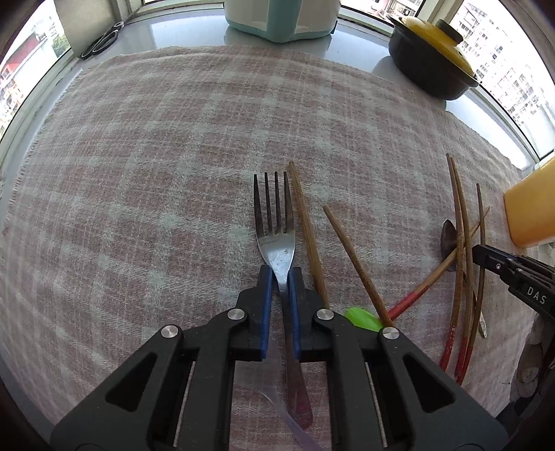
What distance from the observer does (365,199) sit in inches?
5.83

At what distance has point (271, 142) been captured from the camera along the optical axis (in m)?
0.152

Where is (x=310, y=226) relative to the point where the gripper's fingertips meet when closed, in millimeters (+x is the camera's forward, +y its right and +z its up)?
(5, 20, 30)

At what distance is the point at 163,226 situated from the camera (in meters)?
0.125

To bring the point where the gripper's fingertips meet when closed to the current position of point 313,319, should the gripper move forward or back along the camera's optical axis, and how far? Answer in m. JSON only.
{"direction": "back", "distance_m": 0.063}

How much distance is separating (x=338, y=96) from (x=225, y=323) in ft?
0.677

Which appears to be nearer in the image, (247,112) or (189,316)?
(189,316)

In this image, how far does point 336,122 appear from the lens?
0.167m

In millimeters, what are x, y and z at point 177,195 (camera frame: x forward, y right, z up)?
(133, -68, 16)

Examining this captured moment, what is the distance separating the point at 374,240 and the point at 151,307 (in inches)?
6.13

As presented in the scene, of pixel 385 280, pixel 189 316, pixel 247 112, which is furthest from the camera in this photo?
pixel 247 112

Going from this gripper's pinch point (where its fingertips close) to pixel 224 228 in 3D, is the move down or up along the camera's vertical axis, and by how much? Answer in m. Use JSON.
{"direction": "up", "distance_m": 0.029}

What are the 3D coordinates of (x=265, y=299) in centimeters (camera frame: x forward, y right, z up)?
(8.0, -0.5, -3.2)

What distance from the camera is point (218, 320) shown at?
6.5 centimetres

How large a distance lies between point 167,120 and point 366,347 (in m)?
0.198

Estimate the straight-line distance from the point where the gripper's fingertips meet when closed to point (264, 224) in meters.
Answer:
0.033

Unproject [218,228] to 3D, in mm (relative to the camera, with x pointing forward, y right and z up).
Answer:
(130, -38, -6)

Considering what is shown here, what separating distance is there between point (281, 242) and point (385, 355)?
0.297 feet

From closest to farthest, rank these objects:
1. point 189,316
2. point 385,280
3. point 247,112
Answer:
point 189,316, point 385,280, point 247,112

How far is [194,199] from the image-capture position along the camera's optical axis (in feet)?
0.437

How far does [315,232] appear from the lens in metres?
0.136

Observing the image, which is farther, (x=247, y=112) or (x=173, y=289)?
(x=247, y=112)

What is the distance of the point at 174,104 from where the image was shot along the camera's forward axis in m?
0.155

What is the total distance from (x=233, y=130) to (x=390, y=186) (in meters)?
0.131

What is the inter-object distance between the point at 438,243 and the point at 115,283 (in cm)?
25.3

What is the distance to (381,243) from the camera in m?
0.139
